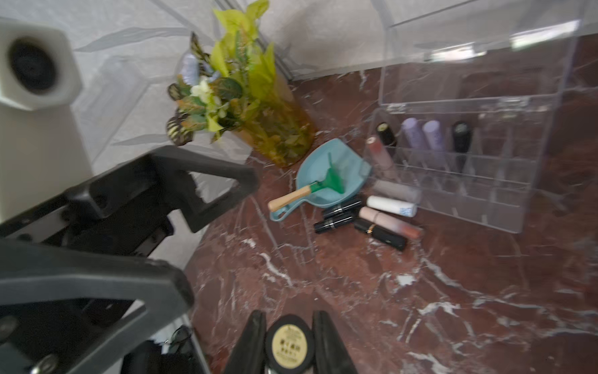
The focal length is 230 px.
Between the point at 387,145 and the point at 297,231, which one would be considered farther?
the point at 297,231

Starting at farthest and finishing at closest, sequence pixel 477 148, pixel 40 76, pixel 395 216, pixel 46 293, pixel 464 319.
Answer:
1. pixel 395 216
2. pixel 477 148
3. pixel 464 319
4. pixel 40 76
5. pixel 46 293

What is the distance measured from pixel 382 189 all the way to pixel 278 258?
23.6 centimetres

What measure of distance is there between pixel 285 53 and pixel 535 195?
2.206 ft

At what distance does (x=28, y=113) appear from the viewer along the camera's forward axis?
0.098 m

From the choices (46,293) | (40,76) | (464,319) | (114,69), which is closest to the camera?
(46,293)

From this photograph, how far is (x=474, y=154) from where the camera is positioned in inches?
11.79

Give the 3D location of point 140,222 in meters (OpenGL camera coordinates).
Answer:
(-0.110, -0.023, -0.150)

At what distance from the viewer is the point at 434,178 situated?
0.344m

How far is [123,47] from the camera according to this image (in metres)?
0.523

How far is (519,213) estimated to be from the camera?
274mm

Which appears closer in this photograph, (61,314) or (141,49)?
(61,314)

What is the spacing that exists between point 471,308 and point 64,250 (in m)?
0.350

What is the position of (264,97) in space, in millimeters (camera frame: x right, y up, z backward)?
(-76, 179, -483)

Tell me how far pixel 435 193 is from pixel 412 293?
0.436 ft

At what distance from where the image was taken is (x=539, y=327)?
22.9cm

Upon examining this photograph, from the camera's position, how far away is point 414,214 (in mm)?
341

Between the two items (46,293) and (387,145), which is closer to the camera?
(46,293)

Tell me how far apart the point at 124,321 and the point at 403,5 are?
569 millimetres

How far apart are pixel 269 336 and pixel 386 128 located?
12.62 inches

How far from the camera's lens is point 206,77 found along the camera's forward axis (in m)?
0.448

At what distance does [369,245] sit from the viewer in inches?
14.21

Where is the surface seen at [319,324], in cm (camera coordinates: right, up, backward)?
(0.7, -4.7, -8.2)
